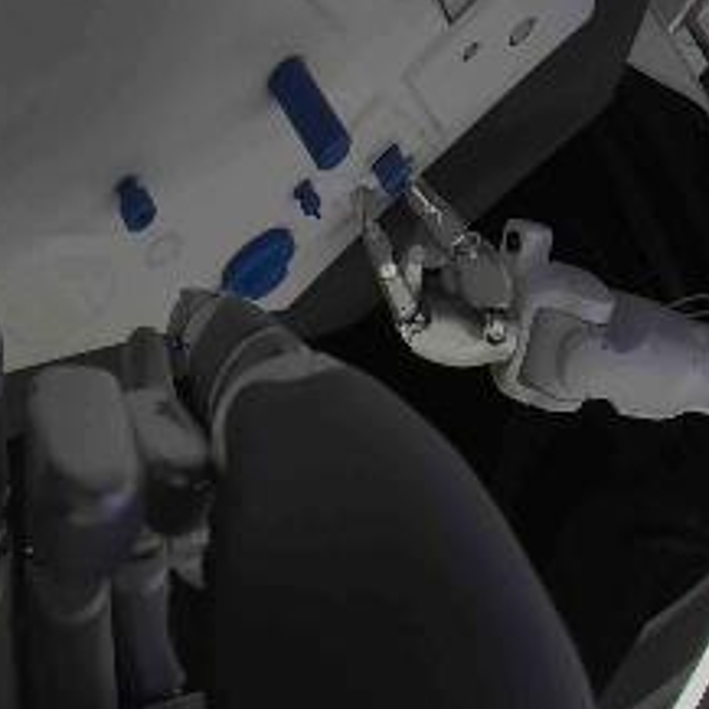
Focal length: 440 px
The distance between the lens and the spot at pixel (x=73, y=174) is 119 millimeters.
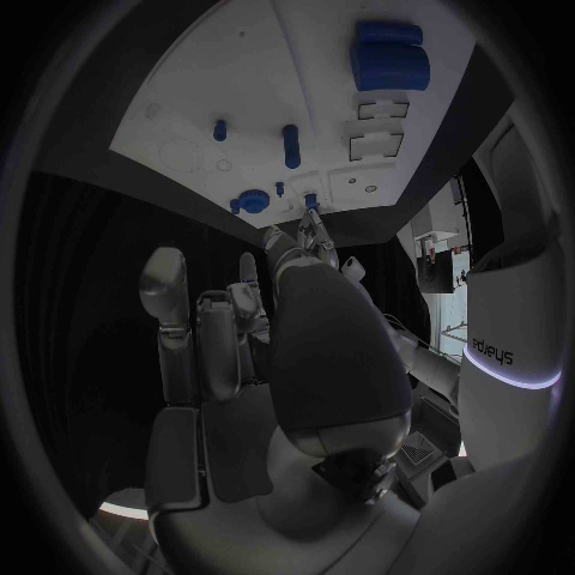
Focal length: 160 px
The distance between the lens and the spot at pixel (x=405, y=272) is 1346 millimeters.
